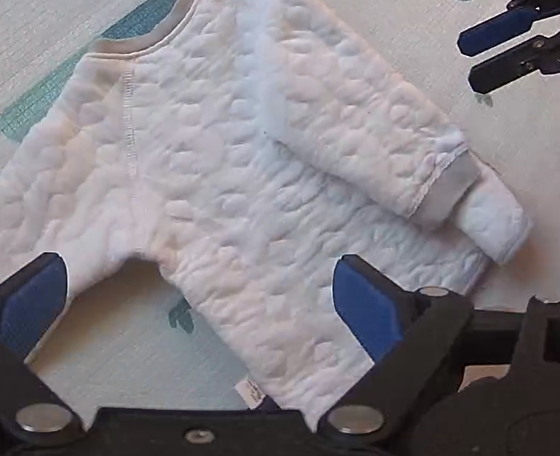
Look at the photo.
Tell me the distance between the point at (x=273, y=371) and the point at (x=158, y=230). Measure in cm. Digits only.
12.6

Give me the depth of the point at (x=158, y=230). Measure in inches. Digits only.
14.2

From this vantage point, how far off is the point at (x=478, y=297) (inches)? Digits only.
15.9

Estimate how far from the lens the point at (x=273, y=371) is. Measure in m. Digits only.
0.348

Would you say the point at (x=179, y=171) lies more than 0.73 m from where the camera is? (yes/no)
no

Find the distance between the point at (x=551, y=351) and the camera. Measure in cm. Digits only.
8.8

